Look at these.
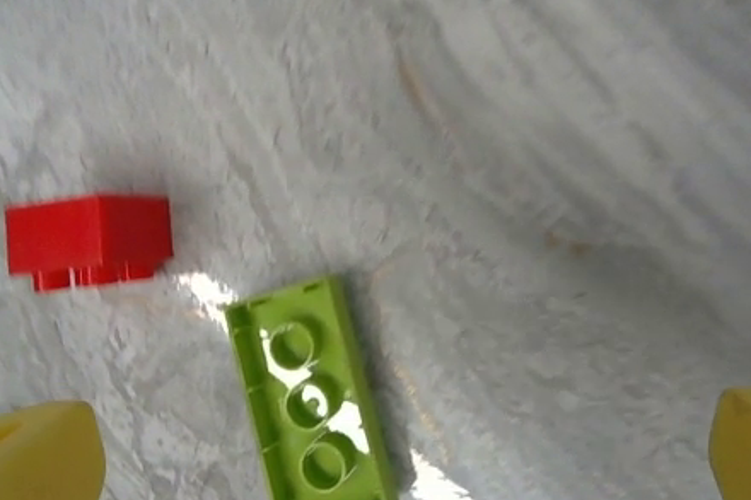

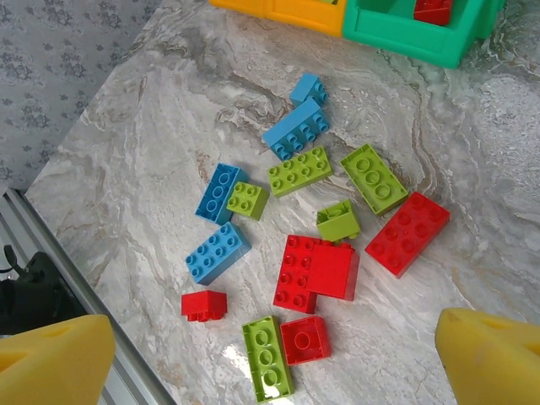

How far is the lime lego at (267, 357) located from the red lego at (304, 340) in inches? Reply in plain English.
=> Approximately 1.6 inches.
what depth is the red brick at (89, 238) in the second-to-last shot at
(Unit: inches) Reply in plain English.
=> The camera is 6.8 inches from the red brick at (89, 238) in the second-to-last shot.
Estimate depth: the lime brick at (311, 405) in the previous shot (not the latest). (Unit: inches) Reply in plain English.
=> Approximately 7.0 inches.
